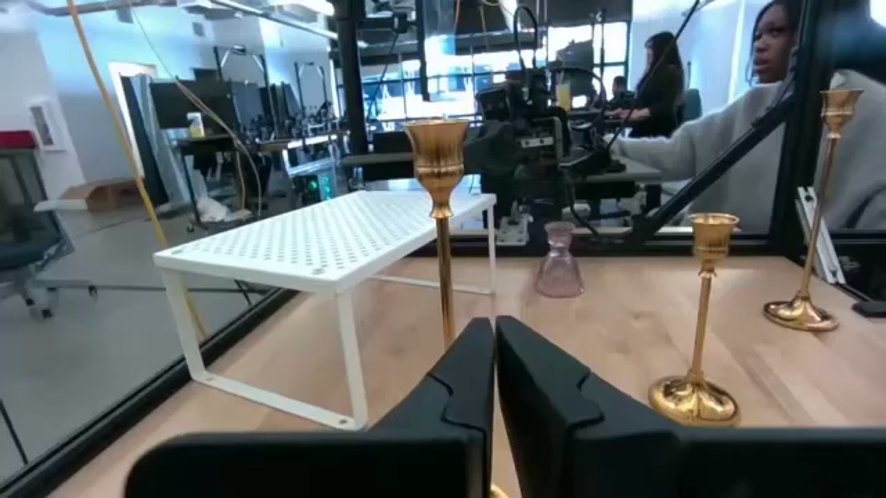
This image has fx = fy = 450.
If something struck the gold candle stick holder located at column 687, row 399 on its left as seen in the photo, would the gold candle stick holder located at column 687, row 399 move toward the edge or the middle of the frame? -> the edge
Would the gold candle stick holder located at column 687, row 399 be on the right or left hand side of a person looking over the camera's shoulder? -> right
